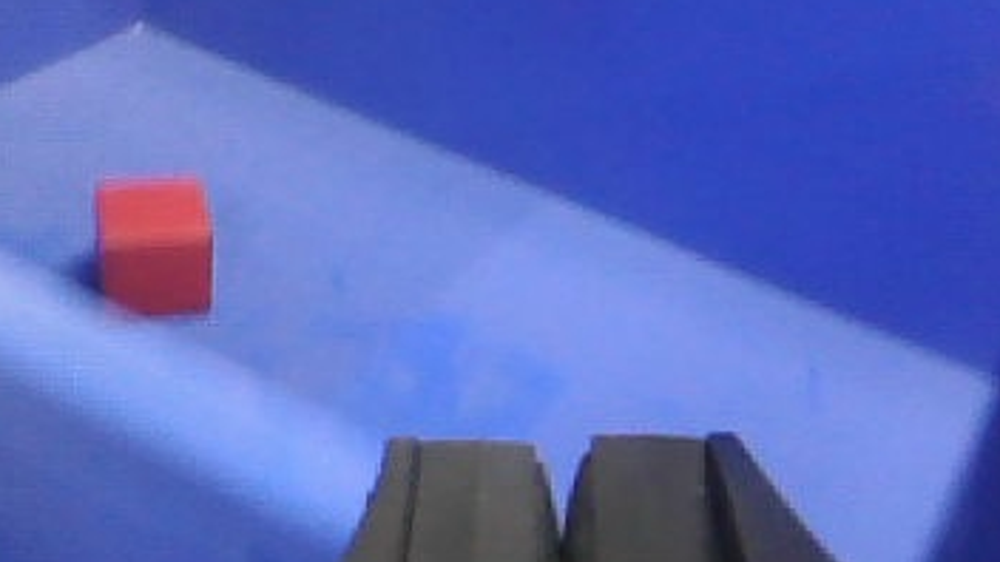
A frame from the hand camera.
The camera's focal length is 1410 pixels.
Q1. Is the red cube at (151,219) skinnier than 8 centimeters?
A1. Yep

Q2. Should the blue bin at (538,83) go down or up in the frame in order to reach the red cube at (151,219)?
A2. down

Q3. Find the red cube at (151,219) in the image. Is the blue bin at (538,83) to the right or left of it?
A3. right

